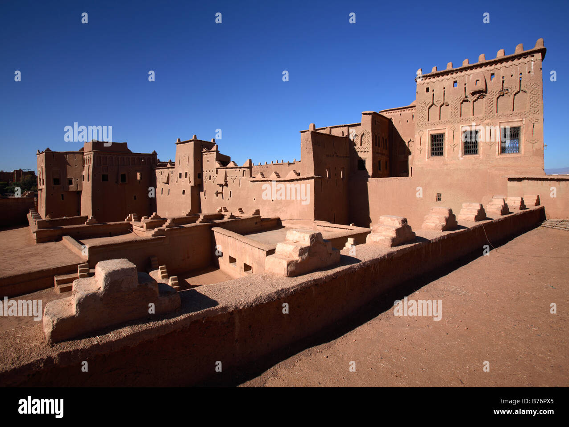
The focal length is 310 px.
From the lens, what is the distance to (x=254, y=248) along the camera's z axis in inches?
431

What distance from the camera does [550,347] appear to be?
3387 millimetres

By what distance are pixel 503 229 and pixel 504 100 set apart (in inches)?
420

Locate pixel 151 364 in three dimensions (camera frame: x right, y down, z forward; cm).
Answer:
(-113, 128, 262)

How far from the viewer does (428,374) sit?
3008 mm

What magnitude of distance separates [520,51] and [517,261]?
569 inches

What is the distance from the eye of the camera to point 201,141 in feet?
84.5

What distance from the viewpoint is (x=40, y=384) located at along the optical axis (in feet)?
7.05

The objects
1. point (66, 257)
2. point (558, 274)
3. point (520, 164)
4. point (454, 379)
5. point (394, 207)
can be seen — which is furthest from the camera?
point (394, 207)

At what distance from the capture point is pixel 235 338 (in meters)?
3.11

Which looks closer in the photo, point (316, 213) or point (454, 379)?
point (454, 379)

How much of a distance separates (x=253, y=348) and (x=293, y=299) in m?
0.69

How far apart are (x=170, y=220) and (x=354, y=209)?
41.2ft

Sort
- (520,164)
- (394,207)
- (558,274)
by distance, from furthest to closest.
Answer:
(394,207) → (520,164) → (558,274)

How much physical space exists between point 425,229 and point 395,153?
19.7 m

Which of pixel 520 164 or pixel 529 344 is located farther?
pixel 520 164

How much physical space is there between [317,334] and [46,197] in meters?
30.2

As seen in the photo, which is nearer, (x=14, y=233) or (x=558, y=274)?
(x=558, y=274)

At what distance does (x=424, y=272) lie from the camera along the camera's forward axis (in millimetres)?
5896

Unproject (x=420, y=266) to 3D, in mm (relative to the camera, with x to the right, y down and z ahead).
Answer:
(2582, 1003, 5815)

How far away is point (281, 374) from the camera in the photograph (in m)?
3.03

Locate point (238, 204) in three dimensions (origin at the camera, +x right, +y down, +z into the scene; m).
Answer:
(-3.27, -0.63, 22.08)

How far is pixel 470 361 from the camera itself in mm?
3189
